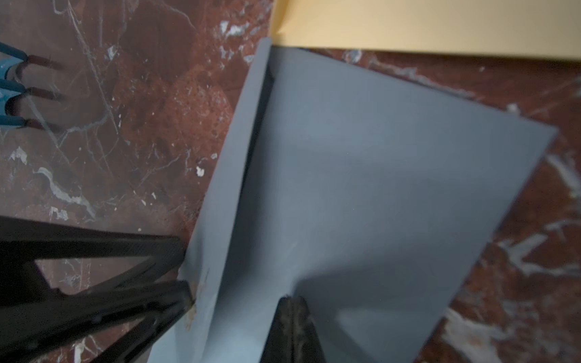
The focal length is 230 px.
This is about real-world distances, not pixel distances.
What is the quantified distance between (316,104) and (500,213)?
2.79 inches

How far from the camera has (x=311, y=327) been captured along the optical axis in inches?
2.97

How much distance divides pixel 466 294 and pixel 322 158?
0.210 feet

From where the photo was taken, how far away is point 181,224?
0.132 metres

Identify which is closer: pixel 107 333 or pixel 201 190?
pixel 201 190

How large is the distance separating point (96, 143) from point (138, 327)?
14.1 centimetres

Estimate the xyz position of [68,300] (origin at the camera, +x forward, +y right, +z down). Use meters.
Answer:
(0.079, -0.076, 0.038)

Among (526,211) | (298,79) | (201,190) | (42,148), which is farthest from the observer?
(42,148)

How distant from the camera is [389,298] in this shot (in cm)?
8.4

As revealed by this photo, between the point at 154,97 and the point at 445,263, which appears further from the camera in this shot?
the point at 154,97

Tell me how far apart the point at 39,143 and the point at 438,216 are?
33.1 centimetres

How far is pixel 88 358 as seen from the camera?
178mm

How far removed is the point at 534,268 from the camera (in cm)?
6.7

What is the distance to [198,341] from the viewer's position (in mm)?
123

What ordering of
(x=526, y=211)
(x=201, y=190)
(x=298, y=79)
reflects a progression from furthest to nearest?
(x=201, y=190)
(x=298, y=79)
(x=526, y=211)

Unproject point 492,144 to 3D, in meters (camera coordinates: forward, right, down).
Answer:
(0.071, 0.063, -0.011)

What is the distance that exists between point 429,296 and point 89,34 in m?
0.274

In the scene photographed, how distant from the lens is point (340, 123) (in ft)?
0.298

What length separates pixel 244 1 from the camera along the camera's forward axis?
0.112m

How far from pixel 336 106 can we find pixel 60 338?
0.396 feet

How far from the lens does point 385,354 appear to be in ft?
0.278

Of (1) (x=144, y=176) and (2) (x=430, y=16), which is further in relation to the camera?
(1) (x=144, y=176)

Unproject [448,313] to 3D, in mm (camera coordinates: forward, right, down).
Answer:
(76, 52, 41)
